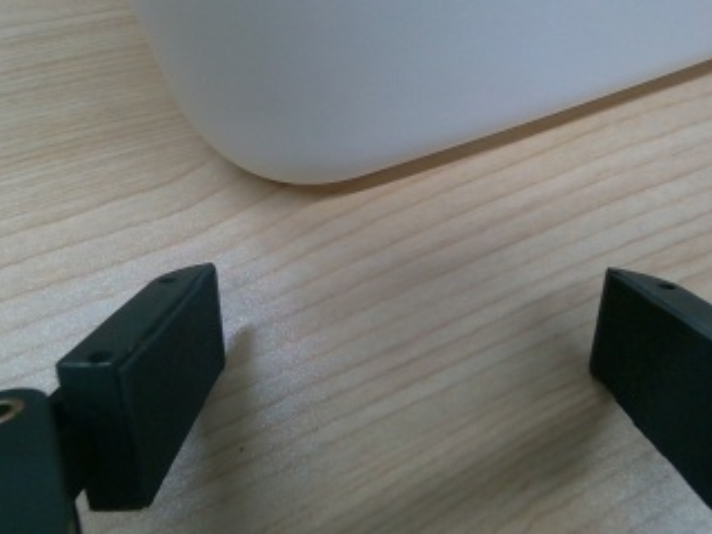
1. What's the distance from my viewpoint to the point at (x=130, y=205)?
~12.6 cm
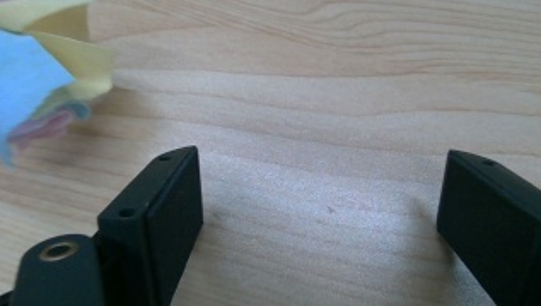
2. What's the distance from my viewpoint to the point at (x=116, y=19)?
~14.6 cm
